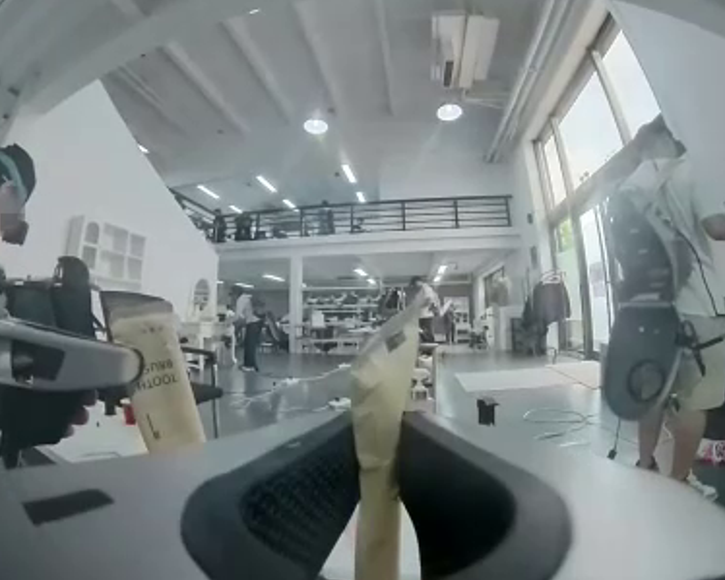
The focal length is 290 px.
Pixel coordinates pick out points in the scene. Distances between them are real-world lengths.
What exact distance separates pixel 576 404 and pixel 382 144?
19.176 feet

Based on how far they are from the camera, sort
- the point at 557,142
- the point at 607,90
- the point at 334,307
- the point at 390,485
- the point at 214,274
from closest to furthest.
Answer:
1. the point at 390,485
2. the point at 607,90
3. the point at 557,142
4. the point at 214,274
5. the point at 334,307

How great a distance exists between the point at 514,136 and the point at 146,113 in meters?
7.499

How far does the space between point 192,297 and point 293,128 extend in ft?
13.676

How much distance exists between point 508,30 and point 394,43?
1.874 m

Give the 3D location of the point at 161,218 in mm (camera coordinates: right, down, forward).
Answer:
(-2936, -995, 3800)

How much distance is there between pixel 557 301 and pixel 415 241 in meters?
2.882

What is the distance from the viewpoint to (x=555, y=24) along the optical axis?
2339 mm

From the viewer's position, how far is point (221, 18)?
3.401 metres

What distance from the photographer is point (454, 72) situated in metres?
3.655

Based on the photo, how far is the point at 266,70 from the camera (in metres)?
4.474

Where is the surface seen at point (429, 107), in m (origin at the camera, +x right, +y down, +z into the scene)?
(1.334, -3.763, 5.290)

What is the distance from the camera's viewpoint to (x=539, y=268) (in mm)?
4506

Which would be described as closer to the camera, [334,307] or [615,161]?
[615,161]

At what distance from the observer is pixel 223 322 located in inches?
191.41

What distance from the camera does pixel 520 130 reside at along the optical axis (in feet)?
14.506

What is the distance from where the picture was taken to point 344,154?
6.115 metres

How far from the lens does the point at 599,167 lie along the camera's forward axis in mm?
2798

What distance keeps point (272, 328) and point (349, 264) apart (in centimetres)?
207.6

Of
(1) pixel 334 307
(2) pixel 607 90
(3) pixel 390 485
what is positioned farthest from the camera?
(1) pixel 334 307

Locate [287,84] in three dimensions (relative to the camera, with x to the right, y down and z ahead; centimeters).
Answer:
(-152.4, -395.1, 489.0)

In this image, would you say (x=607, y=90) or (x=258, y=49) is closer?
(x=607, y=90)

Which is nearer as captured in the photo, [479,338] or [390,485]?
[390,485]
